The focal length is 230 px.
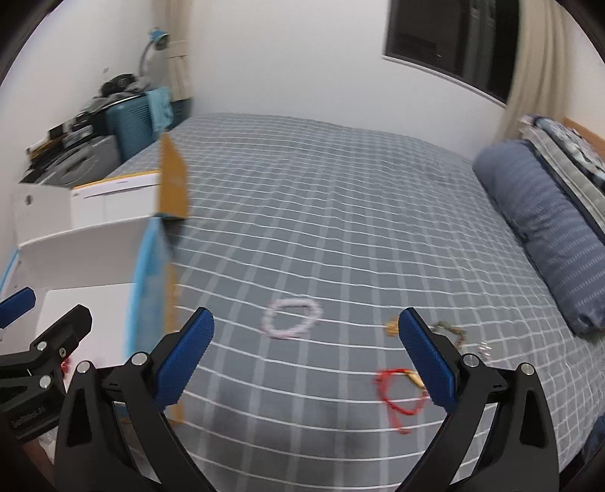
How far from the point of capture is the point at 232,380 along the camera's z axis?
0.733 ft

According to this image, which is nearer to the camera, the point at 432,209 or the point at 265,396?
the point at 265,396

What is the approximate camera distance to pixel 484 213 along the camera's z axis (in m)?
0.649

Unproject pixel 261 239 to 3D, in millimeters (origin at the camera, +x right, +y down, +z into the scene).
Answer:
(-86, -13, 420)

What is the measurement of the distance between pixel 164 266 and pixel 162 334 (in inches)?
3.59

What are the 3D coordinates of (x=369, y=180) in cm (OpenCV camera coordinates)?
(19.0, -20.3, 68.2)

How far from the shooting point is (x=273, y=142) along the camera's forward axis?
0.823 meters

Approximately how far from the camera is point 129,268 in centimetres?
27.9

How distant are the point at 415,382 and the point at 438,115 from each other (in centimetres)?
113.7

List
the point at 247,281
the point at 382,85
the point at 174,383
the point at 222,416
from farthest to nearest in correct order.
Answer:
the point at 382,85 → the point at 247,281 → the point at 222,416 → the point at 174,383

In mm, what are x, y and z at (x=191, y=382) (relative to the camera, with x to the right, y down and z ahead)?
(-135, 157, 210)

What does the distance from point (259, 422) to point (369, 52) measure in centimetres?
123.7

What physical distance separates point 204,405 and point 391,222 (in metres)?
0.507

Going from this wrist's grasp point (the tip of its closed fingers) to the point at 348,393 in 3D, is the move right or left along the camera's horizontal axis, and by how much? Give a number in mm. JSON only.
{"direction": "right", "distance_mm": 45}

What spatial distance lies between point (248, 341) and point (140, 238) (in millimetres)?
201

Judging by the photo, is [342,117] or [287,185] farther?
[342,117]

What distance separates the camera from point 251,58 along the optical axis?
0.821 meters

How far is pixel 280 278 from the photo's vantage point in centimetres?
35.2

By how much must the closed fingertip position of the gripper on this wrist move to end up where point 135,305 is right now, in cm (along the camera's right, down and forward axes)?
(-15.3, 1.5, 2.9)

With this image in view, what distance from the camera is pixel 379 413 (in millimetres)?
206

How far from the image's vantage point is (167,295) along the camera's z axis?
0.254 meters

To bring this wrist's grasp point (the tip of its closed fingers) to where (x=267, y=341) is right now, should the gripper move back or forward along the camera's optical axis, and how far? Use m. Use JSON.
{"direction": "forward", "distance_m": 0.138}

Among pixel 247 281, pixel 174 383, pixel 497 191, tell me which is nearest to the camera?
pixel 174 383

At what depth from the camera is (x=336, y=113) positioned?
97.1 centimetres

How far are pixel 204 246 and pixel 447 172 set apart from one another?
91.3cm

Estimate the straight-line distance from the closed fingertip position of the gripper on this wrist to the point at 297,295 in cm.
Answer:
20.4

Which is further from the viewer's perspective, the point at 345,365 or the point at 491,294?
the point at 491,294
